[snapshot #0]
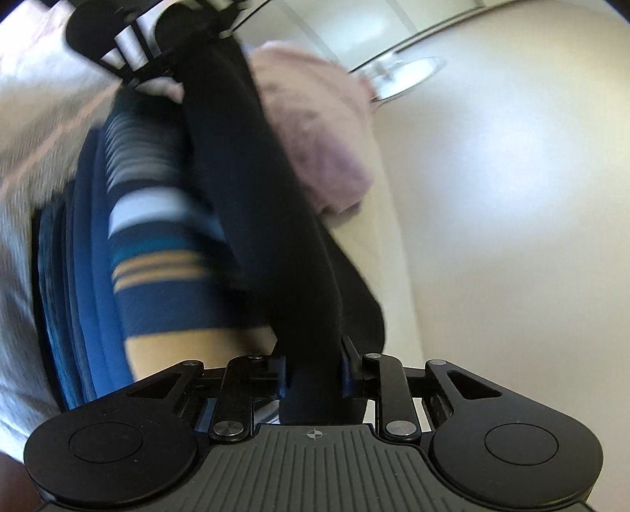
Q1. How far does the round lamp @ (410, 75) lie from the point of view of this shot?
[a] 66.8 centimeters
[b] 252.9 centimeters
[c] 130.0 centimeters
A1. [c]

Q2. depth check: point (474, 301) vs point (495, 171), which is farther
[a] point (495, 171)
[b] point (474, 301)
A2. [a]

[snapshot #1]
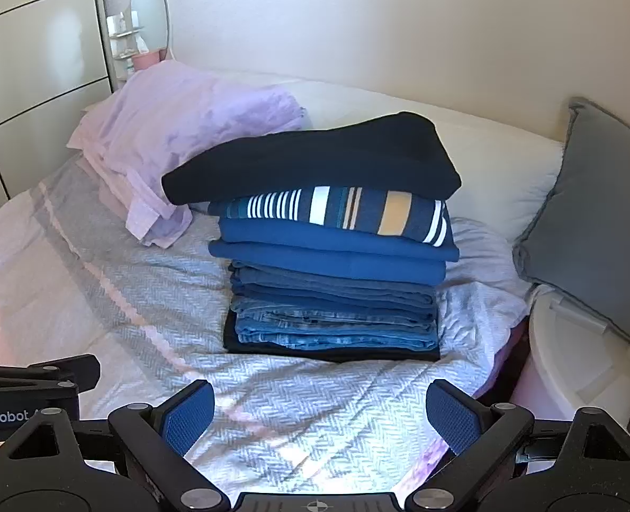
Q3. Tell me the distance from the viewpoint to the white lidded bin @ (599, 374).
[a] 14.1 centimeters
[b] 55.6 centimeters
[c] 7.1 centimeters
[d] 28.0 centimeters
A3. [b]

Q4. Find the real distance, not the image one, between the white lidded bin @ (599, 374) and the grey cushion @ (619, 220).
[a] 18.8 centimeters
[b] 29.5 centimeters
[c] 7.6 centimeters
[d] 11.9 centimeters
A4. [b]

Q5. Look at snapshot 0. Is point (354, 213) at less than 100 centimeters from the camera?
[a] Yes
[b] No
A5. [a]

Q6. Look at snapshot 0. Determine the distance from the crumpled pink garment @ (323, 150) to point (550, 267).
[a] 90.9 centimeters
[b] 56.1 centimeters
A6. [b]

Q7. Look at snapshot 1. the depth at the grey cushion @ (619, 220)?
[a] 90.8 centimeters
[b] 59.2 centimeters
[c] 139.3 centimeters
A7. [b]

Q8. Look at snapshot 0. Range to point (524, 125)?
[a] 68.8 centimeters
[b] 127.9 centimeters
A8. [a]

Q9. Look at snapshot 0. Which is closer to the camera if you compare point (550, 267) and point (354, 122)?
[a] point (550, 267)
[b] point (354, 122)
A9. [a]

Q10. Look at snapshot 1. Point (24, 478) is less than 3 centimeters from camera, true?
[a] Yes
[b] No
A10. [b]

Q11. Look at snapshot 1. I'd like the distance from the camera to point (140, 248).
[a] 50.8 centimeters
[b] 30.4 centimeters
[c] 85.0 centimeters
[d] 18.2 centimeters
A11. [c]

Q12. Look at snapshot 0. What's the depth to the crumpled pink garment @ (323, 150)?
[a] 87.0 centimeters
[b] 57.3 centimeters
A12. [b]

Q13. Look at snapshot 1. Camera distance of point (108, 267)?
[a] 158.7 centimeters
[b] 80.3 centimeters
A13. [b]

